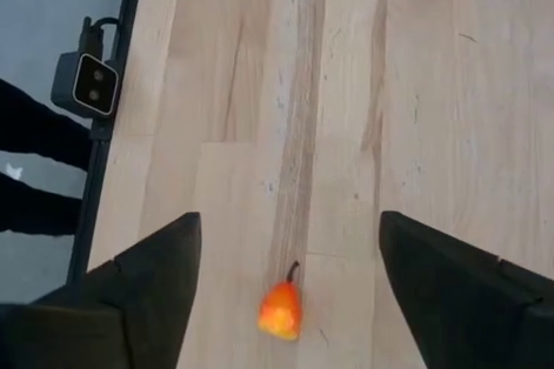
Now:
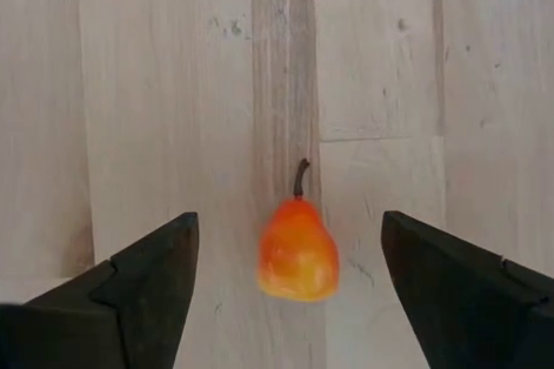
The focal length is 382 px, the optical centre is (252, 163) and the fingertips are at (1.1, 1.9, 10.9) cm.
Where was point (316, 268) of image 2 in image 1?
[289, 320]
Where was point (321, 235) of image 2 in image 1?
[294, 304]
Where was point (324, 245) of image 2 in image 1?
[295, 307]
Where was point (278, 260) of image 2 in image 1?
[267, 311]
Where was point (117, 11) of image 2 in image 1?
[214, 173]
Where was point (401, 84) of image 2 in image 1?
[354, 227]
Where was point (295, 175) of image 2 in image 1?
[290, 269]
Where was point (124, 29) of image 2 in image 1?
[216, 182]
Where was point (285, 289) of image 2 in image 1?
[267, 327]
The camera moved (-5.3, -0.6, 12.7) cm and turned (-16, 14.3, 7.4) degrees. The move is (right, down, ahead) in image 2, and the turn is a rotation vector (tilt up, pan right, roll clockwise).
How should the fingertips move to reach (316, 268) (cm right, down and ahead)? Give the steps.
In image 1: (289, 320)
Lens distortion: small
With the camera's turn undone = (289, 320) rotated by (16, -14.3, -7.4) degrees = (206, 206)
Disparity in x = 206 - 316 = -110 px
Pixels from centre = 206 - 252 = -46 px
Depth = (focal length * move right - pixels from centre * move ahead) / disparity = (382 * (-5.3) - (-46) * 12.7) / (-110) = (-2024.6 - (-584.2)) / (-110) = -1440.4 / (-110) = 13.1 cm
Right of the camera = (x - centre x) * depth / focal length = (316 - 252) * 13.1 / 382 = 2.2 cm
Down from the camera = (y - centre y) * depth / focal length = (268 - 163) * 13.1 / 382 = 3.6 cm
From the fingertips = (right, down, depth) - fingertips = (2.2, 3.6, 13.1) - (1.1, 1.9, 10.9) = (1.1, 1.7, 2.2) cm
Between the fingers? no
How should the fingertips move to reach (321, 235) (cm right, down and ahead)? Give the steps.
In image 1: (294, 304)
Lens distortion: small
With the camera's turn undone = (294, 304) rotated by (16, -14.3, -7.4) degrees = (208, 191)
Disparity in x = 208 - 321 = -113 px
Pixels from centre = 208 - 252 = -44 px
Depth = (focal length * move right - pixels from centre * move ahead) / disparity = (382 * (-5.3) - (-44) * 12.7) / (-113) = (-2024.6 - (-558.8)) / (-113) = -1465.8 / (-113) = 13.0 cm
Right of the camera = (x - centre x) * depth / focal length = (321 - 252) * 13.0 / 382 = 2.3 cm
Down from the camera = (y - centre y) * depth / focal length = (235 - 163) * 13.0 / 382 = 2.5 cm
From the fingertips = (right, down, depth) - fingertips = (2.3, 2.5, 13.0) - (1.1, 1.9, 10.9) = (1.2, 0.6, 2.1) cm
Between the fingers? no
